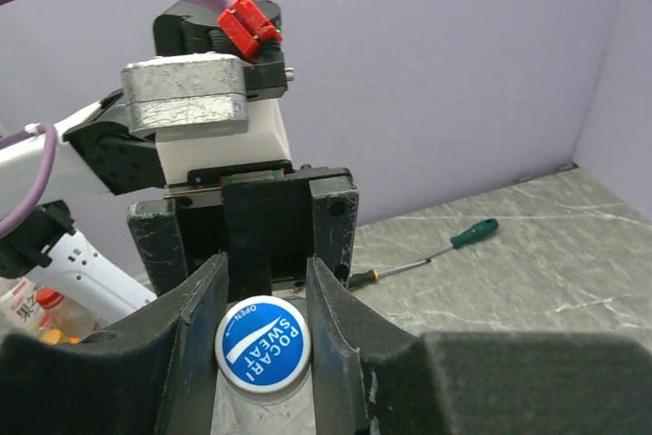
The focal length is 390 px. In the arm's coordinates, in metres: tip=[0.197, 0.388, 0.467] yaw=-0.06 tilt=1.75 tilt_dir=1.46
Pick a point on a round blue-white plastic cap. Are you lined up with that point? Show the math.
Round blue-white plastic cap: pixel (263, 333)
Going straight down, the gripper lands: below the picture
Gap right in the picture ≈ 0.002 m
Gap up in the picture ≈ -0.036 m, ignoring height (the point only appears above the landing spot because of the viewpoint)
Picture right, in the arm's axes = (cos(yaw), sin(yaw)) = (cos(-0.06), sin(-0.06)) = (0.998, -0.060)
Picture up, in the arm's axes = (-sin(yaw), cos(yaw)) = (0.060, 0.998)
Move = gap right × picture right + gap up × picture up = 0.002 × (0.998, -0.060) + (-0.036) × (0.060, 0.998) = (0.000, -0.036) m
New position = tip + move = (0.197, 0.388) + (0.000, -0.036) = (0.197, 0.352) m
Distance to move = √(0.000² + (-0.036)²) = 0.036 m
Lined up (within 0.02 m)? 0.036 ≥ 0.02, so no
